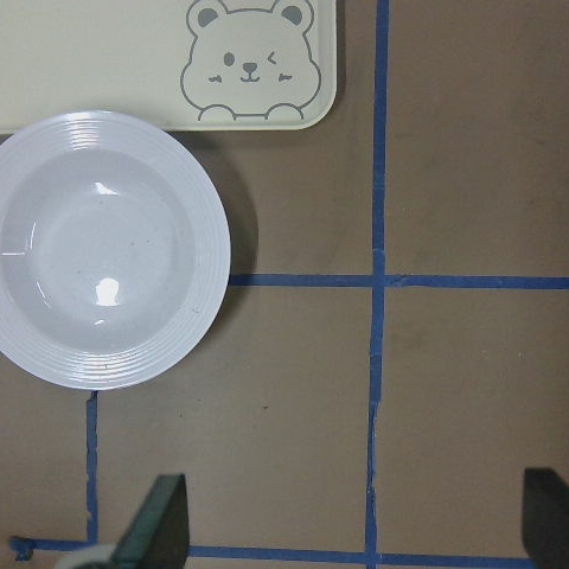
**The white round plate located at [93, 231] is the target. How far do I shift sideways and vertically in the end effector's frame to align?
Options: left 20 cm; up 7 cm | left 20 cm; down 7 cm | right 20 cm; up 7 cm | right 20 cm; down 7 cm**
left 20 cm; up 7 cm

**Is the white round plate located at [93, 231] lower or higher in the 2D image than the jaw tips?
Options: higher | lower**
higher

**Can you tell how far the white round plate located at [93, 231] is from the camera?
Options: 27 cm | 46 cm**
46 cm

